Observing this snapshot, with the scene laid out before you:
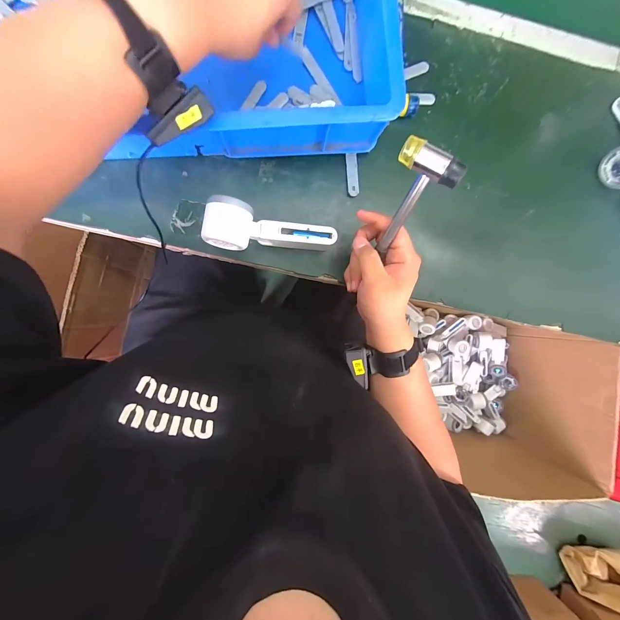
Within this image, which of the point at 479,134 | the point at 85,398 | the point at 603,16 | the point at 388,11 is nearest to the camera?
the point at 85,398

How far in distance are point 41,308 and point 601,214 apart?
28.04 inches

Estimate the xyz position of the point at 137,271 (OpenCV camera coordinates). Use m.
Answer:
(-0.404, -0.091, 0.671)

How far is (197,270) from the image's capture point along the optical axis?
0.529m

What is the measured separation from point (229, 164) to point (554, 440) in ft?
4.171

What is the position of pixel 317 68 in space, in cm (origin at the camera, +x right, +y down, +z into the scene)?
(1.0, -33.0, 39.2)

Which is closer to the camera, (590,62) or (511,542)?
(590,62)

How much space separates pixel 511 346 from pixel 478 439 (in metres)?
0.391

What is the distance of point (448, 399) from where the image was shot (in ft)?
3.344

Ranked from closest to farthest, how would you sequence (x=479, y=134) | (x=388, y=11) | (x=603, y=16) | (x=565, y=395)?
(x=388, y=11)
(x=479, y=134)
(x=565, y=395)
(x=603, y=16)

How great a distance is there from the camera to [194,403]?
0.234 meters

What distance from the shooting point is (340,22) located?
15.54 inches

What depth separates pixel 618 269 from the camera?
0.470 meters

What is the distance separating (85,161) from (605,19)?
1.859 metres

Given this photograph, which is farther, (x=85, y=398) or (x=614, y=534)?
(x=614, y=534)

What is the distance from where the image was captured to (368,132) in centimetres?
37.3

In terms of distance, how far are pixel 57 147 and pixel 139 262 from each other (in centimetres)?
46.7

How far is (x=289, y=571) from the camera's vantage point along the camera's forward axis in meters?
0.166

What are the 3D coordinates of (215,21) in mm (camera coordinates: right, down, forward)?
(-85, -260, 258)

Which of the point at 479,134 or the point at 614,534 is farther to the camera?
the point at 614,534

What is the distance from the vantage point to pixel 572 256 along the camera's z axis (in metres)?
0.495

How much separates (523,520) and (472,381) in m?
0.697

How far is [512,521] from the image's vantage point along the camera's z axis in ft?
3.878
